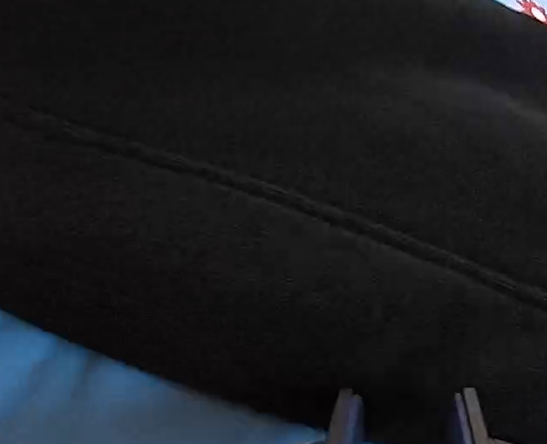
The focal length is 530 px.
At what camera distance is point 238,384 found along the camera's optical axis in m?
0.13

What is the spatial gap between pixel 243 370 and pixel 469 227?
7.9 cm

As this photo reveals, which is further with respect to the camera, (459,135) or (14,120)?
(459,135)

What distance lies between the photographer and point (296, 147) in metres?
0.15

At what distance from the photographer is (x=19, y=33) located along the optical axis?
0.14 meters

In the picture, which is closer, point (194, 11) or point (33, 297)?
point (33, 297)

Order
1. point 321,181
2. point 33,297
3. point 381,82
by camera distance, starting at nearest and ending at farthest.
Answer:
point 33,297 → point 321,181 → point 381,82

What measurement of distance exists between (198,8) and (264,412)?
12.0 centimetres

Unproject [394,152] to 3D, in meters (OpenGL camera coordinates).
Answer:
(0.037, 0.022, -0.160)

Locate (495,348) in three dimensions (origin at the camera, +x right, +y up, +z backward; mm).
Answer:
(61, -36, -134)

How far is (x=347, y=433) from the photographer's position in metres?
0.10

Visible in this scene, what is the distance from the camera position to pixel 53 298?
129mm

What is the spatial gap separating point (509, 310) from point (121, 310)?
10.7 cm

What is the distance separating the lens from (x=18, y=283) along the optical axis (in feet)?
0.42

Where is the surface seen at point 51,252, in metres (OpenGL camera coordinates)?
(-0.060, -0.007, -0.131)

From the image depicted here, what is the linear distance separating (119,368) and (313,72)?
0.352 feet

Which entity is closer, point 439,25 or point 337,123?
point 337,123

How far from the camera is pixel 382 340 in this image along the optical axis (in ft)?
0.43

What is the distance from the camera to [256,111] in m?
0.15

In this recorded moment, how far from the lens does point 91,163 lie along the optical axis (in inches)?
5.45

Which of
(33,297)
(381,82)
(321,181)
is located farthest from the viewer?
(381,82)

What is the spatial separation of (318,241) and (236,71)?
2.33 inches

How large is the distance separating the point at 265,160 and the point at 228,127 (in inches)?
0.58
